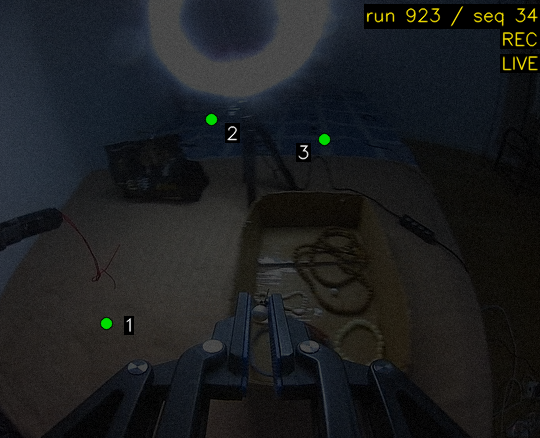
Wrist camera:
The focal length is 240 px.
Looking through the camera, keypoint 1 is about 27 centimeters away.
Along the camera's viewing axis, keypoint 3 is 70 centimeters out.
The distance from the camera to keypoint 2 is 96 centimeters.
